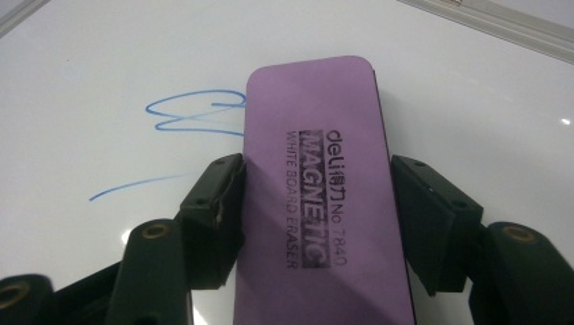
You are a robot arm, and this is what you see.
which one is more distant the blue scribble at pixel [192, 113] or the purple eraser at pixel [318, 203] blue scribble
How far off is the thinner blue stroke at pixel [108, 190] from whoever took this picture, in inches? 5.7
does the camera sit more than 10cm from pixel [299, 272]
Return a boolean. False
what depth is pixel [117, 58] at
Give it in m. 0.182
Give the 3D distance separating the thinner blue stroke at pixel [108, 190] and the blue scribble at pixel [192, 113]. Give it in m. 0.056
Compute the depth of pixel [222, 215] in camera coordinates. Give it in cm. 7.1
